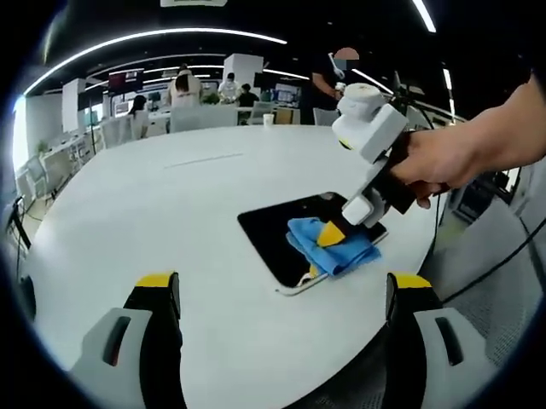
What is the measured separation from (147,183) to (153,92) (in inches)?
208.71

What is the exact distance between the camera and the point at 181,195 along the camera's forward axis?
0.352m

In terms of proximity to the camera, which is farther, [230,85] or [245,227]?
[230,85]

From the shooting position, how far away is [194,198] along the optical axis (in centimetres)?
34.5

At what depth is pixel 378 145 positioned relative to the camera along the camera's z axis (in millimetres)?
153

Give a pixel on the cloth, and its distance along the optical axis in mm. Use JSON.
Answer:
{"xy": [338, 257], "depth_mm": 210}

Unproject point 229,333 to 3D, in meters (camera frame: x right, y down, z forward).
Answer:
(-0.050, 0.130, 0.141)

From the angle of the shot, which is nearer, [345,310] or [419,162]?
[419,162]

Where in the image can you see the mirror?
(270, 228)

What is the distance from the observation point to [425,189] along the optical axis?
0.158 m

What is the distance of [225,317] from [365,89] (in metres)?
0.281

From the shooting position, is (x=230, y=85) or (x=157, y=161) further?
(x=230, y=85)

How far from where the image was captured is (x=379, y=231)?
28.8cm

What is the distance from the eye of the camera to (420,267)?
8.54 inches

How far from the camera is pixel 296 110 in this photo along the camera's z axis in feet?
11.928

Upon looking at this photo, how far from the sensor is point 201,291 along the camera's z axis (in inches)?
6.99

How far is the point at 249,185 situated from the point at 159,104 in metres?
5.142

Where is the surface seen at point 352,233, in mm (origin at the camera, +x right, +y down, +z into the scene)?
(92, 39, 213)

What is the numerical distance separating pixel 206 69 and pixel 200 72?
0.165m
